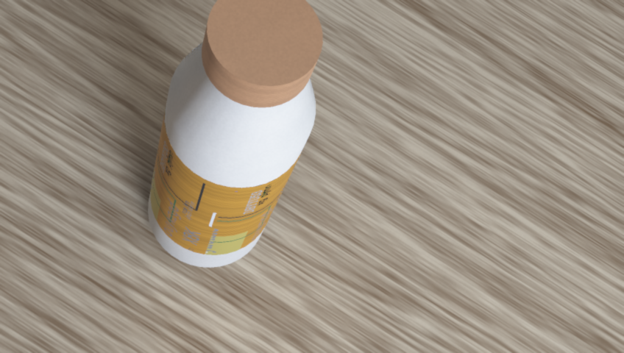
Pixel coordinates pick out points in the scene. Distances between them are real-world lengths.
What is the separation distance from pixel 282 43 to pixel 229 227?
93 millimetres

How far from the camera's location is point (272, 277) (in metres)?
0.41

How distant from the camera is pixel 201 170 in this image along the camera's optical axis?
0.32 meters

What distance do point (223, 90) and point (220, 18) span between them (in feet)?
0.06

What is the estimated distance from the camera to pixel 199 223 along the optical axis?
1.183 ft

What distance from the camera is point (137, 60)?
426mm

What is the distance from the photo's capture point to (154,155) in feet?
1.36

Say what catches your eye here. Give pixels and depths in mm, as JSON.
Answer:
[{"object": "bottle", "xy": [234, 129], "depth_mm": 303}]

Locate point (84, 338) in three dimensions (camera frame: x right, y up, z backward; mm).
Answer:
(-78, -55, -384)

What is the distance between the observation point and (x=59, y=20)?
42.6cm

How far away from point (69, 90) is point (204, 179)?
111mm

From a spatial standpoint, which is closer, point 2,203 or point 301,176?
point 2,203

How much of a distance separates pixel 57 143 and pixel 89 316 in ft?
0.22

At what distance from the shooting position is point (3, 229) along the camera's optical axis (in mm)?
392

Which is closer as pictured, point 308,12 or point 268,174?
point 308,12

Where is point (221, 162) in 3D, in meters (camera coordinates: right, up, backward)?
(-0.025, 0.004, -0.314)

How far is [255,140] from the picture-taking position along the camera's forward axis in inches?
12.07

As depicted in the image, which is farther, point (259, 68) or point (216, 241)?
point (216, 241)
